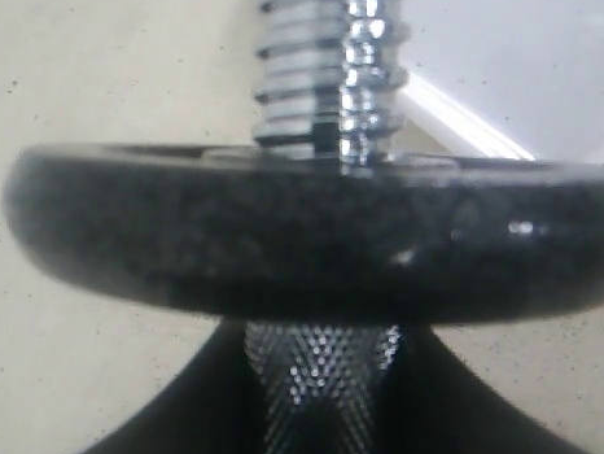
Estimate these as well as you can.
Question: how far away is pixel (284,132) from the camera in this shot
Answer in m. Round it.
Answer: ~0.09 m.

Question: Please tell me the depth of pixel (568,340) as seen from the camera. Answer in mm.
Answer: ~192 mm.

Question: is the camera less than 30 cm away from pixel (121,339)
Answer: Yes.

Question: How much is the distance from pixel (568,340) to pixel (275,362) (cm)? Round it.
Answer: ~13 cm.

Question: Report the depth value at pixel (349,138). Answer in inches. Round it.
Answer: ~4 in.

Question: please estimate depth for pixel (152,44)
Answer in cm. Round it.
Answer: ~31 cm.

